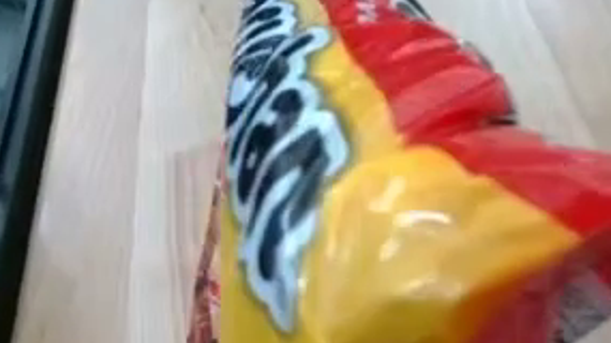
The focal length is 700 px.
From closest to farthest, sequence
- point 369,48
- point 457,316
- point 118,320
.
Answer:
point 457,316 < point 369,48 < point 118,320

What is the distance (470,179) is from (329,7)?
0.039m

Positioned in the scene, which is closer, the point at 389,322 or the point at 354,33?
the point at 389,322

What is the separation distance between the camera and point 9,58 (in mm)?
343

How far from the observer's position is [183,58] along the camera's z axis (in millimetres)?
285

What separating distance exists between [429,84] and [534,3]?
0.174 m

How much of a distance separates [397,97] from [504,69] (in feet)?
0.509

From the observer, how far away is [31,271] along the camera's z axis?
0.239m

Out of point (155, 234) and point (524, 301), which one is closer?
point (524, 301)

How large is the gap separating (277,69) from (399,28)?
14 mm

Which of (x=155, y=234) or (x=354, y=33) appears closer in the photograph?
(x=354, y=33)

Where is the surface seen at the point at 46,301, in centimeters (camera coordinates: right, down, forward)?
(-8.8, 4.4, 22.6)

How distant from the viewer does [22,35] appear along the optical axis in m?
0.350

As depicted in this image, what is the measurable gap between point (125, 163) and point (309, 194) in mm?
206

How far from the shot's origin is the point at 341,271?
0.183ft

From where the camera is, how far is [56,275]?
23.3cm

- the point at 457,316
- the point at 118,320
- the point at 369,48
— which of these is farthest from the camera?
the point at 118,320

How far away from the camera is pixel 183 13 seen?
1.016ft

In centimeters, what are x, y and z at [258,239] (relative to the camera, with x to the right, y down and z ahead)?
(-0.5, 0.6, 6.5)

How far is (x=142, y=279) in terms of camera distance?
8.47 inches

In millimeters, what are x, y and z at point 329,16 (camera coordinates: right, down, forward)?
(3, -18, 86)

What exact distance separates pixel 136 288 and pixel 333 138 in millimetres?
162

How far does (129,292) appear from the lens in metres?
0.214
